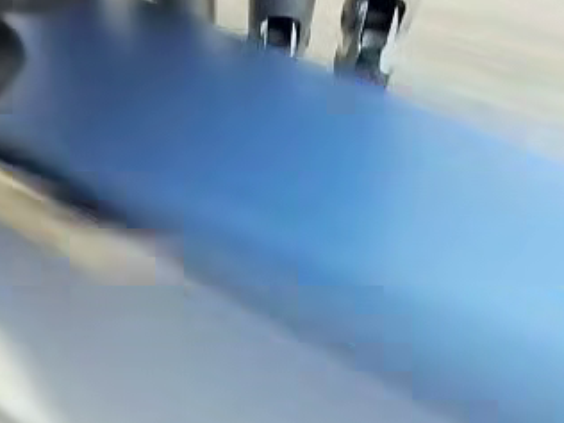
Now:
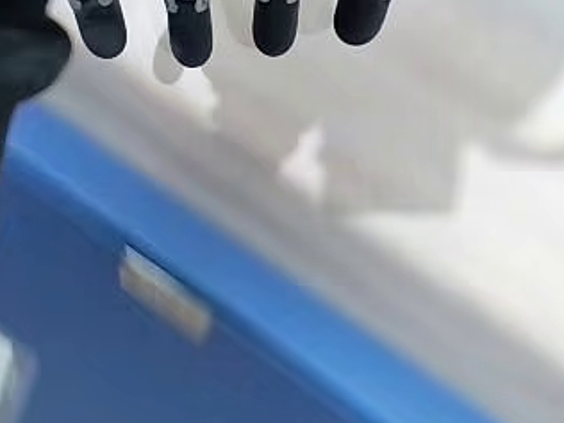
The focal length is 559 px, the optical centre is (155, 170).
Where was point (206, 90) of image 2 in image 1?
out of view
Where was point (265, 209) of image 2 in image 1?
out of view
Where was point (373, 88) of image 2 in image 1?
out of view
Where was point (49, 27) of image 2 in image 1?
on the gripper
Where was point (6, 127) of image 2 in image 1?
on the gripper
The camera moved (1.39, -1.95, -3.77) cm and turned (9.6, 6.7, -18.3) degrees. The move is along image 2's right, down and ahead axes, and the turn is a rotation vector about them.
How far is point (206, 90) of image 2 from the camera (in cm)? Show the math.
In image 1: out of view, so can't triangulate
Depth: about 23.1 cm
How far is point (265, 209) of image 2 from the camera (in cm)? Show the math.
In image 1: out of view, so can't triangulate
Depth: about 23.7 cm
